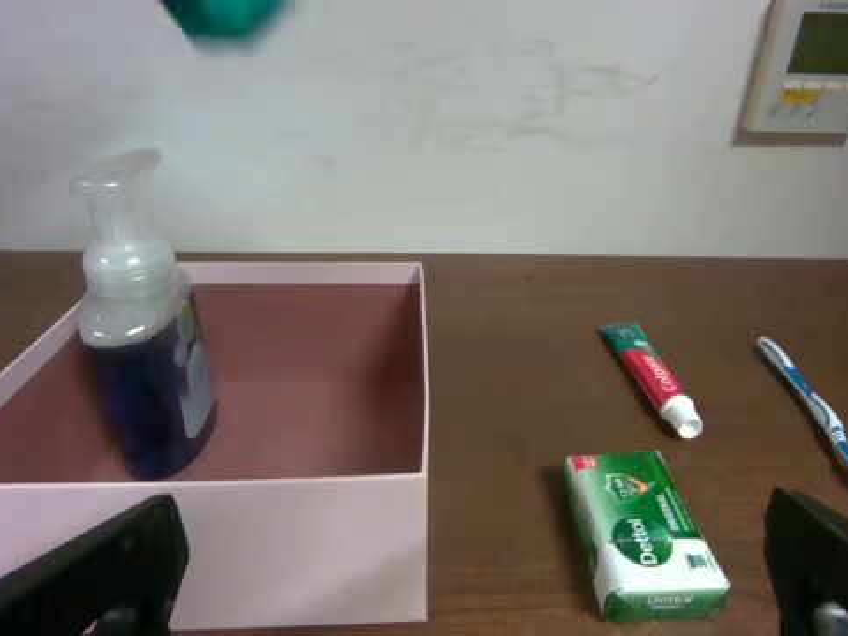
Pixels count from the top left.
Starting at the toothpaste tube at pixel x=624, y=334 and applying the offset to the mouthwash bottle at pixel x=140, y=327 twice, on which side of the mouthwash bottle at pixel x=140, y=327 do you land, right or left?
Left.
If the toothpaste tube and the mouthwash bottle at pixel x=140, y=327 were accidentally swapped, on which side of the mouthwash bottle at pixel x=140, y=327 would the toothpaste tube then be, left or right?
Left.
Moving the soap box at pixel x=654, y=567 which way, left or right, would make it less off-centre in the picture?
Left.
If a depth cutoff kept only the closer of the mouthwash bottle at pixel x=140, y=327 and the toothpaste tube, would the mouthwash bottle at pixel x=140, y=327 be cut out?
No.
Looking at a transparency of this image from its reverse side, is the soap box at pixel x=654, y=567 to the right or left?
Left.
